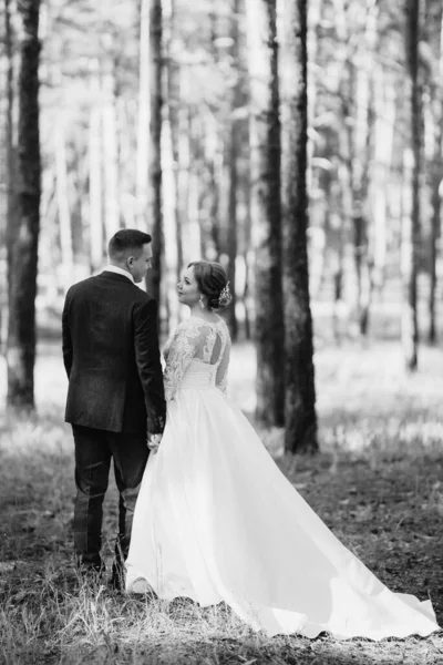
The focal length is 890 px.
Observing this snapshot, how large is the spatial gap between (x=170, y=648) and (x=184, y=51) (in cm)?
2176

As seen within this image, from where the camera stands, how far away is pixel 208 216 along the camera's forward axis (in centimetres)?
3531

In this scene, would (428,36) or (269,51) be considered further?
(428,36)

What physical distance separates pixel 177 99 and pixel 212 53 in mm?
5461

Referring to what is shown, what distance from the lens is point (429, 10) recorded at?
24.9m

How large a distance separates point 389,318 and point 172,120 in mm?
17777

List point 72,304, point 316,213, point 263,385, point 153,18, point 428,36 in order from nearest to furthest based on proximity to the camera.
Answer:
1. point 72,304
2. point 263,385
3. point 153,18
4. point 428,36
5. point 316,213

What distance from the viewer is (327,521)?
309 inches

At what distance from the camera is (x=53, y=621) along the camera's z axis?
527cm

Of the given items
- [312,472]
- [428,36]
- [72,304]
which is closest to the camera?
[72,304]

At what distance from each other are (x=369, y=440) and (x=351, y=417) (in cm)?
231

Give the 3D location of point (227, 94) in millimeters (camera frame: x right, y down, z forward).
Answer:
(153, -5952, 22391)

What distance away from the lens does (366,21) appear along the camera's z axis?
24344 millimetres

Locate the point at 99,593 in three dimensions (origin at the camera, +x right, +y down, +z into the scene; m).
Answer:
(-0.70, 1.50, 5.13)

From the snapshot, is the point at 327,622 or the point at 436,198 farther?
the point at 436,198

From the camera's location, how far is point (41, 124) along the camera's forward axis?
25281 millimetres

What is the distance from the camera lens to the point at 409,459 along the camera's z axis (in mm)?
10219

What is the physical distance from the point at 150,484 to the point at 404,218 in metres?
17.1

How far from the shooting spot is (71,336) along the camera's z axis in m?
5.86

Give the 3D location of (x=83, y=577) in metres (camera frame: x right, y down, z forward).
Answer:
(-0.90, 1.60, 5.83)

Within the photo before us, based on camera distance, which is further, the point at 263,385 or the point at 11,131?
the point at 11,131

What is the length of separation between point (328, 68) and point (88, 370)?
2505cm

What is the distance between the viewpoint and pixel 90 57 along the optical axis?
20016mm
